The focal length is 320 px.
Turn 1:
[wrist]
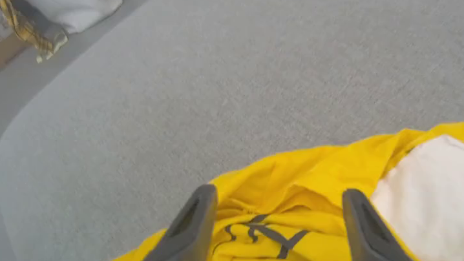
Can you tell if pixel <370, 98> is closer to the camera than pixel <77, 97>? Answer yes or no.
Yes

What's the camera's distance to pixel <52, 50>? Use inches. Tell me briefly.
Roughly 54.1 in.

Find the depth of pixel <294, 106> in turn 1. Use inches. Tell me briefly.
It's 9.9 in away.

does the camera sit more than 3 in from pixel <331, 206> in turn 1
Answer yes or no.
Yes

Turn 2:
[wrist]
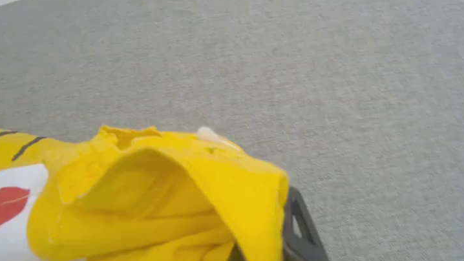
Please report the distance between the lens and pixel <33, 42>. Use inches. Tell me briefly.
Estimated at 11.5 in.

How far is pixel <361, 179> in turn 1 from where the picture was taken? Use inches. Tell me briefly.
Around 6.5 in.

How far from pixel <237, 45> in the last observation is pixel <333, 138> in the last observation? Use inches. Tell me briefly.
About 4.0 in apart.

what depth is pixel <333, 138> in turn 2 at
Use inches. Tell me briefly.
I'd say 6.9 in.

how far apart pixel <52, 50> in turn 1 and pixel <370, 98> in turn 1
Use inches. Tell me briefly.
My estimate is 56.4 in.

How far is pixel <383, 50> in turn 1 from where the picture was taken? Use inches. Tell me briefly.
10.0 in.

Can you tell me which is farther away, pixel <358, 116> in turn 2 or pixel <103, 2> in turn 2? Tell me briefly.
Pixel <103, 2> in turn 2 is farther.

